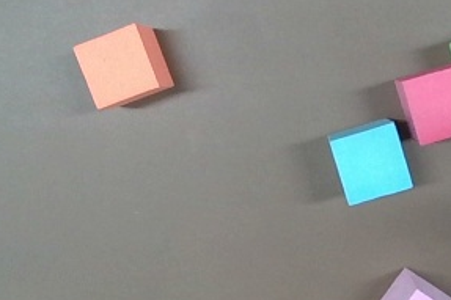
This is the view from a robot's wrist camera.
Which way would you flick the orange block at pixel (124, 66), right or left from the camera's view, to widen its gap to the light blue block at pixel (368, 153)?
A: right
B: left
B: left
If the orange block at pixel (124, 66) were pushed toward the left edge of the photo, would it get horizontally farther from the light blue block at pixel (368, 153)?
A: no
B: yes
B: yes
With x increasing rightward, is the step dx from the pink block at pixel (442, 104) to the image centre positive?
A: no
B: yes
A: no
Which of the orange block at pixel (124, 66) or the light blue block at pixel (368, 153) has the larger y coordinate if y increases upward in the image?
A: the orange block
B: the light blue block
A: the orange block
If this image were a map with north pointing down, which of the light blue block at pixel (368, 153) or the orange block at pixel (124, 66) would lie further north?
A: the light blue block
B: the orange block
A: the light blue block
